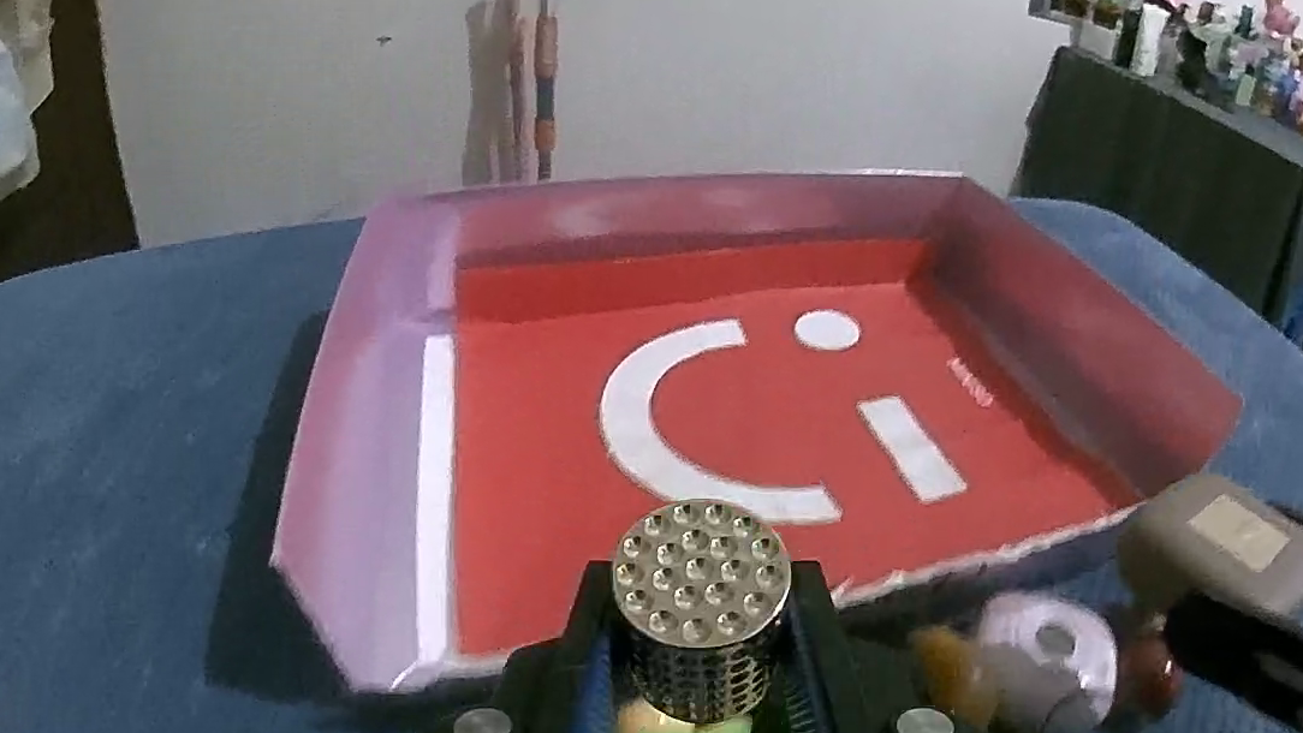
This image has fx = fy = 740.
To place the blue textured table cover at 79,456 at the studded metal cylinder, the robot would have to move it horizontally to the right in the image.
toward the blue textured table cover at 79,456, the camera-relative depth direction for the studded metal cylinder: farther
